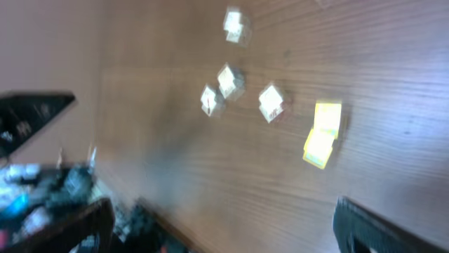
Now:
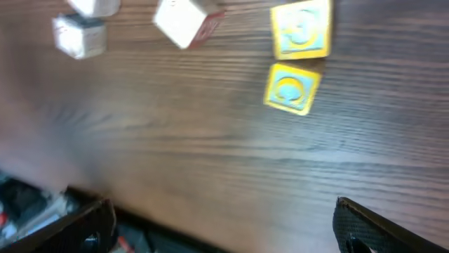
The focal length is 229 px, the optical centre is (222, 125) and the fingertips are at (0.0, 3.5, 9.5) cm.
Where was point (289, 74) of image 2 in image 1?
[318, 142]
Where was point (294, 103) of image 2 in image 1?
[318, 159]
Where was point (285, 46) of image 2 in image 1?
[318, 126]
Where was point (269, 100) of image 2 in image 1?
[305, 157]
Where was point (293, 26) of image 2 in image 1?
[323, 117]
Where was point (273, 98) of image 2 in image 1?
[307, 156]
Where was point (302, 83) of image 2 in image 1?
[324, 150]
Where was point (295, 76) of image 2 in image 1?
[321, 145]
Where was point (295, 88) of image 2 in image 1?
[319, 150]
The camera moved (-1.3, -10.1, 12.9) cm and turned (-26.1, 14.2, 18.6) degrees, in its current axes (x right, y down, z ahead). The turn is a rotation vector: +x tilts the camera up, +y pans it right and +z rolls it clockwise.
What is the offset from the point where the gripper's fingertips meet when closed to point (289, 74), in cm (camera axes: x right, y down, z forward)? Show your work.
Same point in image 1: (318, 142)
Lens distortion: small
Without the rotation = (318, 142) rotated by (26.1, -14.2, -18.6) degrees = (245, 13)
Shift in y = 13 - 74 = -61 px
Pixels from centre = 13 - 125 = -112 px
Depth = (focal length * move down - pixels from centre * move ahead) / shift = (229 * (-10.1) - (-112) * 12.9) / (-61) = (-2312.9 - (-1444.8)) / (-61) = -868.1 / (-61) = 14.2 cm
Right of the camera = (x - centre x) * depth / focal length = (289 - 222) * 14.2 / 229 = 4.2 cm
Down from the camera = (y - centre y) * depth / focal length = (74 - 125) * 14.2 / 229 = -3.2 cm
From the fingertips = (right, down, depth) - fingertips = (4.2, -3.2, 14.2) - (0.0, 3.5, 9.5) = (4.2, -6.7, 4.7) cm
Would closing now pinch that exact spot? no
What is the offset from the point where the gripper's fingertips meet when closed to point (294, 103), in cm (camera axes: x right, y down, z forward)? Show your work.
Same point in image 1: (318, 159)
Lens distortion: small
Without the rotation = (318, 159) rotated by (26.1, -14.2, -18.6) degrees = (249, 31)
Shift in y = 31 - 103 = -72 px
Pixels from centre = 31 - 125 = -94 px
Depth = (focal length * move down - pixels from centre * move ahead) / shift = (229 * (-10.1) - (-94) * 12.9) / (-72) = (-2312.9 - (-1212.6)) / (-72) = -1100.3 / (-72) = 15.3 cm
Right of the camera = (x - centre x) * depth / focal length = (294 - 222) * 15.3 / 229 = 4.8 cm
Down from the camera = (y - centre y) * depth / focal length = (103 - 125) * 15.3 / 229 = -1.5 cm
From the fingertips = (right, down, depth) - fingertips = (4.8, -1.5, 15.3) - (0.0, 3.5, 9.5) = (4.8, -5.0, 5.8) cm
Would closing now pinch that exact spot? no
